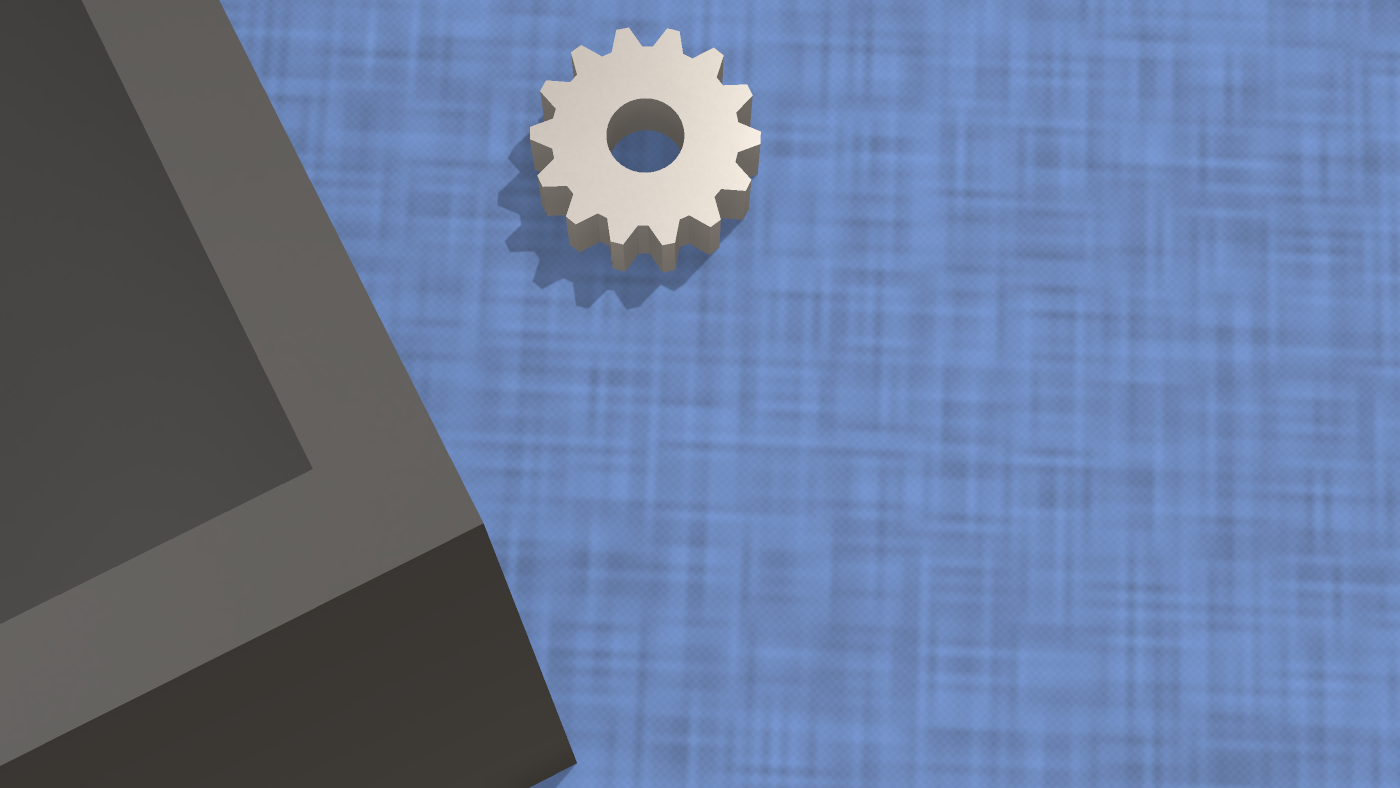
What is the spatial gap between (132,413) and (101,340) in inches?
0.55

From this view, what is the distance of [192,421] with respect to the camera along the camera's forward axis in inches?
17.81

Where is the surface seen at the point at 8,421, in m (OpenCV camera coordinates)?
(-0.115, 0.005, 0.452)

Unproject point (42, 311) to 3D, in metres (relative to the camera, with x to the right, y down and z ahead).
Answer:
(-0.111, -0.014, 0.456)

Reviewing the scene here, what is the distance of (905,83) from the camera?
0.470 meters

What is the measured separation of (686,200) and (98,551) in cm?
11.3

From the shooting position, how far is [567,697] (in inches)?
17.54

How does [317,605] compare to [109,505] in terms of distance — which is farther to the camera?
[109,505]

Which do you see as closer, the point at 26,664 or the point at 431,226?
the point at 26,664

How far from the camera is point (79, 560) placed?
0.447 meters

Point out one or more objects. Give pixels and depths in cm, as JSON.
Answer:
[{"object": "gear", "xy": [626, 108], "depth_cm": 45.4}]

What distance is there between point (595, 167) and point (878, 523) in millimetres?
76

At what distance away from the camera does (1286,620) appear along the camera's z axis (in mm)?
449

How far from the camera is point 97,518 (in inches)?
17.66

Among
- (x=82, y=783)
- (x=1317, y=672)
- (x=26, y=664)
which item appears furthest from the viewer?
(x=1317, y=672)

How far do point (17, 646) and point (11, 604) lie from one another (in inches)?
8.92

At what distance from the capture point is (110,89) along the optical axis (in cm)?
46.5

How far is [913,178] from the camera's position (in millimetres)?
466
